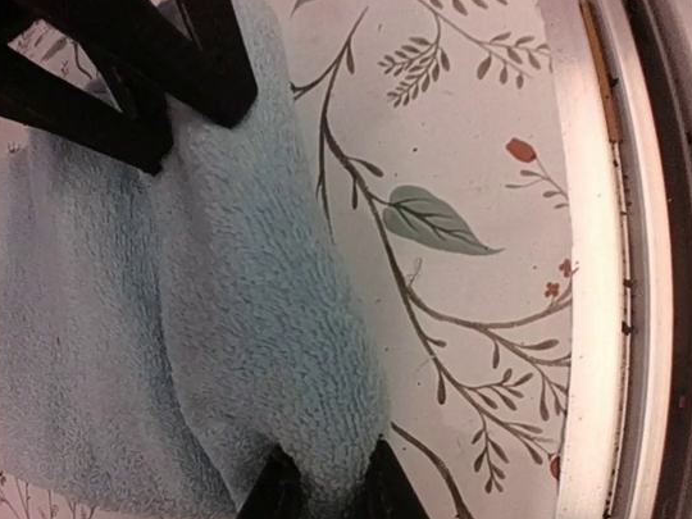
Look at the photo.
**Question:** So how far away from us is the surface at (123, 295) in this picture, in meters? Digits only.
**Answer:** 0.127

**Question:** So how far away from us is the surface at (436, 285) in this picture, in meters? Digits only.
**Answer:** 0.115

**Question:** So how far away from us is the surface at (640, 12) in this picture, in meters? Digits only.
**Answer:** 0.117

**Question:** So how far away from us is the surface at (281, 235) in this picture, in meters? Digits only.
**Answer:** 0.094

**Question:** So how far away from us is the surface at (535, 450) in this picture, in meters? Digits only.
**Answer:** 0.101

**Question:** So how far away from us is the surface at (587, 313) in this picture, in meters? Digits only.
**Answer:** 0.102

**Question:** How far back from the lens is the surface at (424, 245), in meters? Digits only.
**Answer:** 0.117

